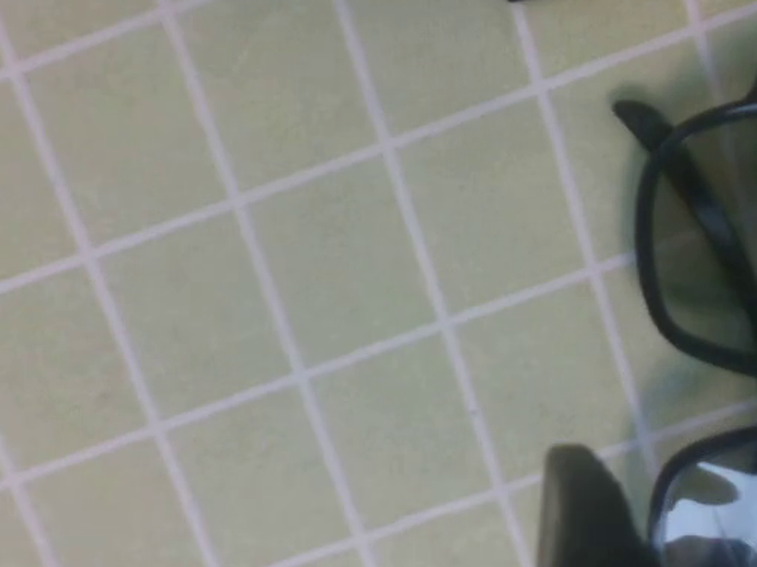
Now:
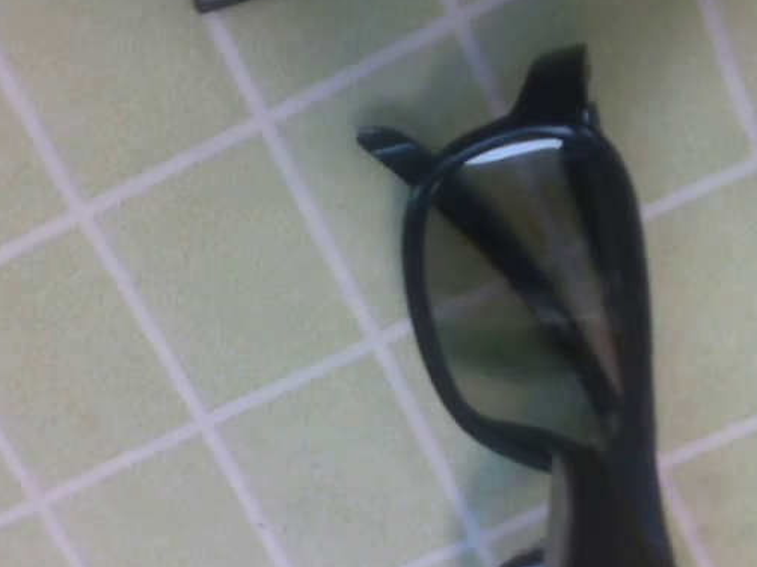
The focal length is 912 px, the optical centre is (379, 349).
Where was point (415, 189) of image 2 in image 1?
[654, 149]
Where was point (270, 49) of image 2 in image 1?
[555, 33]
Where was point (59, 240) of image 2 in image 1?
[361, 163]
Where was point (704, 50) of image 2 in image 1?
out of view
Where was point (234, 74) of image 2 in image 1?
[523, 49]
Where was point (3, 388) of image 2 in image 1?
[292, 278]
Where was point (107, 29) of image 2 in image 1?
[432, 2]
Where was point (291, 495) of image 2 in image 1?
[505, 389]
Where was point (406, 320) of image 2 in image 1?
[623, 254]
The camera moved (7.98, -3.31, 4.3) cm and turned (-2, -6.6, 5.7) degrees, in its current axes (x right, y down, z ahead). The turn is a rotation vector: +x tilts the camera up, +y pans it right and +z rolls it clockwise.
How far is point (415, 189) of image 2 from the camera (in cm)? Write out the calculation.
Same point in image 1: (654, 149)
Lens distortion: small
With the camera's turn undone = (654, 149) rotated by (2, 6.6, -5.7) degrees = (752, 73)
Shift in x = 752 - 415 = 337 px
Pixels from centre = 752 - 379 = 373 px
Depth = (focal length * move right - pixels from centre * move ahead) / shift = (912 * 7.98 - 373 * 4.3) / 337 = (7277.76 - 1603.9) / 337 = 5673.86 / 337 = 16.8 cm
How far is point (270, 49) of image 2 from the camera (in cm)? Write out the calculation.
Same point in image 1: (555, 33)
Lens distortion: small
With the camera's turn undone = (555, 33) rotated by (2, 6.6, -5.7) degrees = (634, -35)
Shift in x = 634 - 270 = 364 px
Pixels from centre = 634 - 379 = 255 px
Depth = (focal length * move right - pixels from centre * move ahead) / shift = (912 * 7.98 - 255 * 4.3) / 364 = (7277.76 - 1096.5) / 364 = 6181.26 / 364 = 17.0 cm
